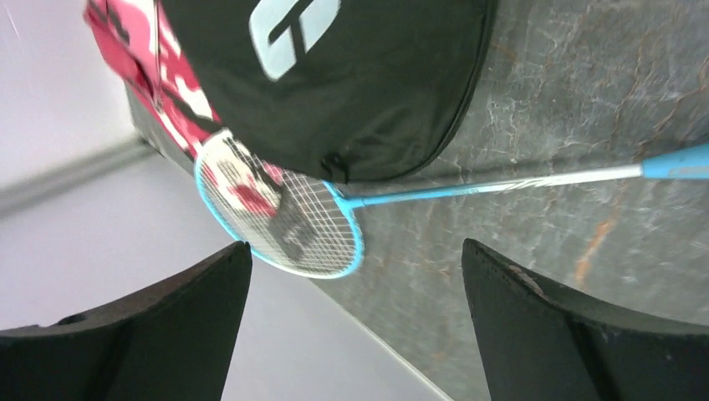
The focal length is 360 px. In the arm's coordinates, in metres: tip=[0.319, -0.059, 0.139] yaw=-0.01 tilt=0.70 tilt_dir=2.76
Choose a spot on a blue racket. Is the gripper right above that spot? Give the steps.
Blue racket: at (301, 234)
Spot straight below the gripper: (479, 135)
Gap right in the picture ~ -0.165 m
Gap up in the picture ~ -0.163 m
Picture right, in the arm's axes = (cos(yaw), sin(yaw)) = (cos(-0.01), sin(-0.01)) = (1.000, -0.010)
Picture up, in the arm's axes = (-sin(yaw), cos(yaw)) = (0.010, 1.000)
Move = gap right * picture right + gap up * picture up = -0.165 * (1.000, -0.010) + (-0.163) * (0.010, 1.000) = (-0.167, -0.161) m
Goal = tip + move = (0.319, -0.059) + (-0.167, -0.161) = (0.152, -0.220) m
Distance to move = sqrt((-0.167)**2 + (-0.161)**2) = 0.232 m
Lined up (within 0.02 m)? 0.232 >= 0.02, so no
